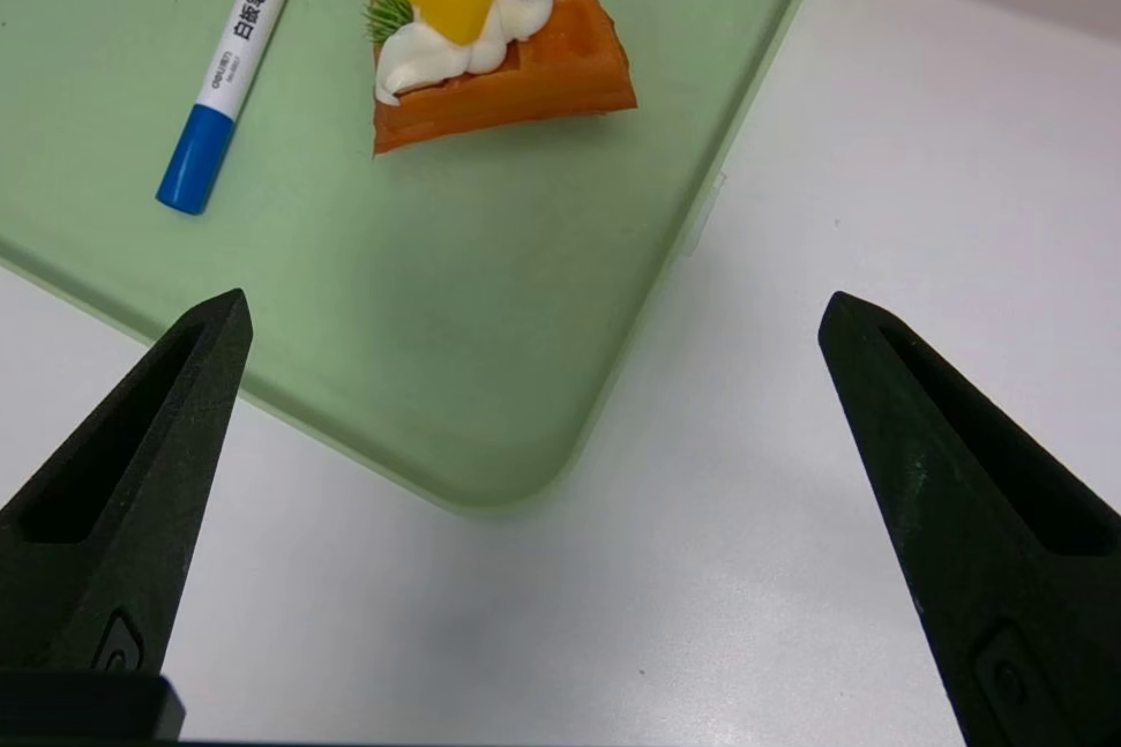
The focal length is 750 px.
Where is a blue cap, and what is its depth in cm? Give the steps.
Location: (202, 144)
Edges: (176, 209), (216, 111)
Size in pixels = √((216 − 176)² + (209 − 111)²) = 106 px
Physical size ≈ 3.9 cm
Distance = focal length × physical size ÷ size in pixels = 750 × 3.9 ÷ 106 = 27.6 cm
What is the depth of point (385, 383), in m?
0.262
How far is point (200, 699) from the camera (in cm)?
26.0
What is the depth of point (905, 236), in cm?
23.8
